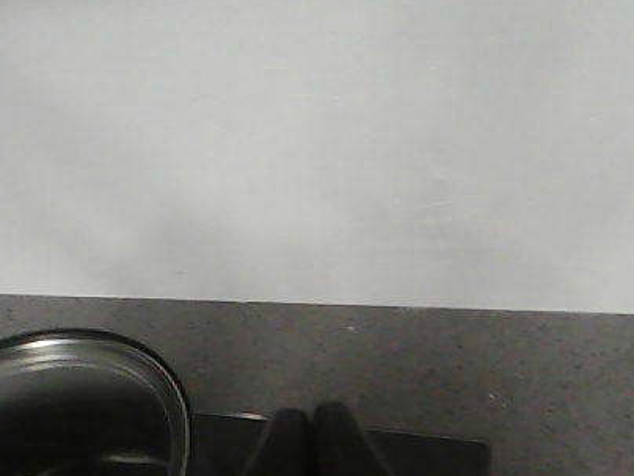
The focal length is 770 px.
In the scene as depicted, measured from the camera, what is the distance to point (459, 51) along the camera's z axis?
0.401 meters

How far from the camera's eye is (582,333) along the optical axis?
0.464m

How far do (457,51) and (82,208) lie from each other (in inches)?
10.86

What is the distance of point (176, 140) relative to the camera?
476mm

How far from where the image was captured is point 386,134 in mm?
441

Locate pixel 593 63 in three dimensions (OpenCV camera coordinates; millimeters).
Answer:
(139, -87, 389)

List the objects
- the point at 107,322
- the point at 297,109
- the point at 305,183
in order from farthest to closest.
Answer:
the point at 107,322, the point at 305,183, the point at 297,109

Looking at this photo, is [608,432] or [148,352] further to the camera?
[608,432]

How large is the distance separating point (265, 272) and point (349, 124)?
0.137 m

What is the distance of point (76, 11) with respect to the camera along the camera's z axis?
0.436m

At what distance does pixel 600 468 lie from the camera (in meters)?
0.391

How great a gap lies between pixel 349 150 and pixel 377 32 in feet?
0.245

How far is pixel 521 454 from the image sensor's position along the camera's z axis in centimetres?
40.9

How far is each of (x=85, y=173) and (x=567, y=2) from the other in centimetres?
31.2

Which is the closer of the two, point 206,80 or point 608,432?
point 608,432

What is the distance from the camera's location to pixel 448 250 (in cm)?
48.3

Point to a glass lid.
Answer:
(71, 473)

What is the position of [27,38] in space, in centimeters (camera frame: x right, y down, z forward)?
(-16.9, -11.6, 45.4)
